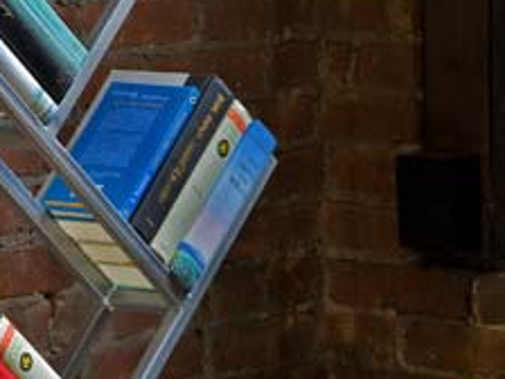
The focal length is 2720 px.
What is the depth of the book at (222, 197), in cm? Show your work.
Edges: (268, 129), (178, 284)
Physical size ~ 21.9 cm
Apparent size = sqrt((268 - 178)**2 + (284 - 129)**2) = 179 px
Distance = focal length * physical size / apparent size = 2720 * 21.9 / 179 = 332.8 cm
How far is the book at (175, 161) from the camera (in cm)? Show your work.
Edges: (221, 81), (141, 239)
Physical size ~ 21.2 cm
Apparent size = sqrt((221 - 141)**2 + (239 - 81)**2) = 177 px
Distance = focal length * physical size / apparent size = 2720 * 21.2 / 177 = 325.8 cm
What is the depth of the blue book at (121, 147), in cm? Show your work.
Edges: (162, 74), (75, 222)
Physical size ~ 20.7 cm
Apparent size = sqrt((162 - 75)**2 + (222 - 74)**2) = 172 px
Distance = focal length * physical size / apparent size = 2720 * 20.7 / 172 = 327.3 cm
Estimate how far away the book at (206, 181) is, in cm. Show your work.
Edges: (244, 107), (158, 257)
Physical size ~ 21.0 cm
Apparent size = sqrt((244 - 158)**2 + (257 - 107)**2) = 173 px
Distance = focal length * physical size / apparent size = 2720 * 21.0 / 173 = 330.2 cm
